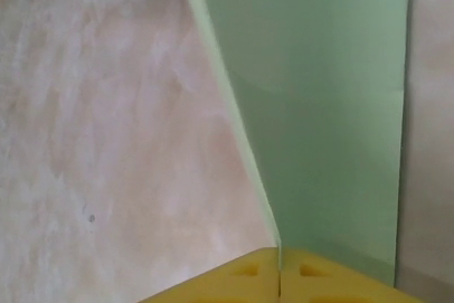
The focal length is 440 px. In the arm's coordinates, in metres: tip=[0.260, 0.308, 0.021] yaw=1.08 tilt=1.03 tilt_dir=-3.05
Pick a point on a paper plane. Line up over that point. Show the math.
Paper plane: pixel (313, 32)
Spot straight below the gripper: (320, 269)
Gap right in the picture ≈ 0.006 m
Gap up in the picture ≈ 0.057 m
Picture right, in the arm's axes = (cos(yaw), sin(yaw)) = (cos(1.08), sin(1.08)) = (0.471, 0.882)
Picture up, in the arm's axes = (-sin(yaw), cos(yaw)) = (-0.882, 0.471)
Move = gap right × picture right + gap up × picture up = 0.006 × (0.471, 0.882) + 0.057 × (-0.882, 0.471) = (-0.047, 0.032) m
Target = tip + move = (0.260, 0.308) + (-0.047, 0.032) = (0.213, 0.340) m
Distance to move = √((-0.047)² + 0.032²) = 0.057 m
Lined up before the move (within 0.02 m)? 0.057 ≥ 0.02, so no
